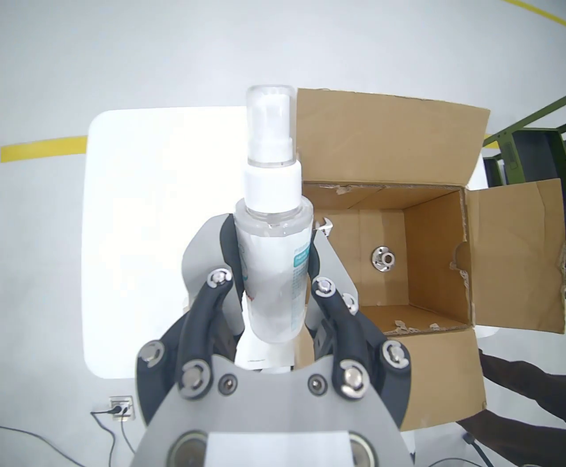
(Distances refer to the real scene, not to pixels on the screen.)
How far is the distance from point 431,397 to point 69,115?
69.76 inches

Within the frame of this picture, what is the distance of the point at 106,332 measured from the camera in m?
0.422

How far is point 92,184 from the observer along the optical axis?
1.478 feet

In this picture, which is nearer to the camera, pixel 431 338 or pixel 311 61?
pixel 431 338

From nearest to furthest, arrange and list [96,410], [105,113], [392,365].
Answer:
[392,365] → [105,113] → [96,410]

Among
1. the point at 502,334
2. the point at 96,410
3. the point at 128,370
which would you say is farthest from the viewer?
the point at 502,334

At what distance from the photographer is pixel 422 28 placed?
1.332 metres

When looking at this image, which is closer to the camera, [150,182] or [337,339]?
[337,339]

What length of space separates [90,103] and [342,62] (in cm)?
145.4

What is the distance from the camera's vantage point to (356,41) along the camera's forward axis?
4.141 ft

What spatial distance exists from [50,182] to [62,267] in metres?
0.452

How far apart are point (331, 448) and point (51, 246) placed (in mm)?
1469

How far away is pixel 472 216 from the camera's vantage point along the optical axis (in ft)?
1.118

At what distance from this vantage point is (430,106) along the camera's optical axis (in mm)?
289

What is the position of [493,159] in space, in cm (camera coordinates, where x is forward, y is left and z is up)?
(109.8, -122.6, 42.9)

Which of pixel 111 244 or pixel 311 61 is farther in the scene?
pixel 311 61

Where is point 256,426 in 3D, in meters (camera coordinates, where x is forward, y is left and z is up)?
(0.049, 0.005, -0.046)

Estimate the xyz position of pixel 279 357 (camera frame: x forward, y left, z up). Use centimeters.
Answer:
(44.7, -0.8, -26.2)

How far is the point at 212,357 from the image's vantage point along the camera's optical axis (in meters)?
0.064

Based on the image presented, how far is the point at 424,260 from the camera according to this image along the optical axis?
438 millimetres

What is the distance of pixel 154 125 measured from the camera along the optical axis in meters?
0.479

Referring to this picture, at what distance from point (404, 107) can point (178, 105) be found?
1.201 metres

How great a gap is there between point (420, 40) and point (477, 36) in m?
0.603
